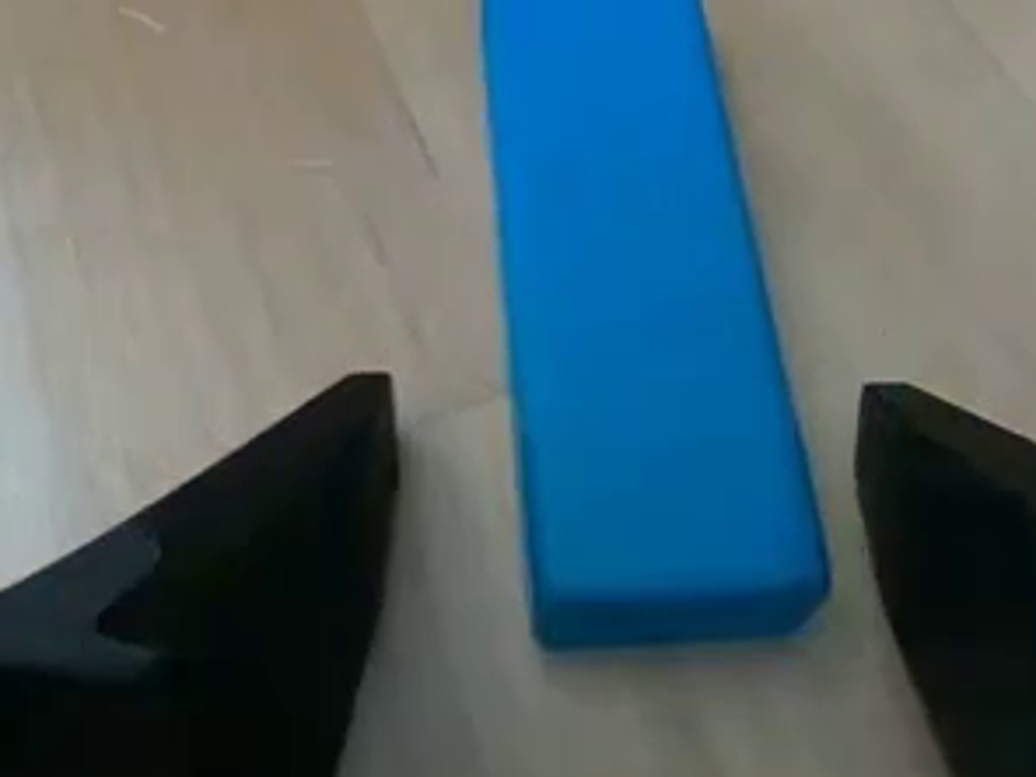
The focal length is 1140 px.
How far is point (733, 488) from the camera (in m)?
0.090
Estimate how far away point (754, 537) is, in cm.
8.8
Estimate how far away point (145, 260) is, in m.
0.118
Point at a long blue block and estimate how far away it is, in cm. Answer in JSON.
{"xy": [670, 516], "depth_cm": 8.9}
